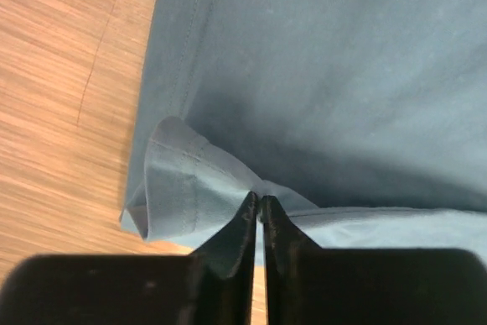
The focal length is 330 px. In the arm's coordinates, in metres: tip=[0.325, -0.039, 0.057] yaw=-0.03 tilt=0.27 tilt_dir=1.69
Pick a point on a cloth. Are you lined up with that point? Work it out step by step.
Cloth: at (358, 89)
Where the gripper would land: (265, 145)
Gap right in the image: about 0.046 m
Gap up in the image: about 0.035 m
Image right, in the arm's axes = (cos(yaw), sin(yaw)) = (cos(-0.03), sin(-0.03)) = (1.000, -0.030)
Image up, in the arm's axes = (-sin(yaw), cos(yaw)) = (0.030, 1.000)
Move = gap right * image right + gap up * image up = 0.046 * (1.000, -0.030) + 0.035 * (0.030, 1.000) = (0.047, 0.034) m
Target = tip + move = (0.325, -0.039) + (0.047, 0.034) = (0.372, -0.005) m
Distance to move = sqrt(0.047^2 + 0.034^2) = 0.058 m
Lined up (within 0.02 m)? 0.058 >= 0.02, so no
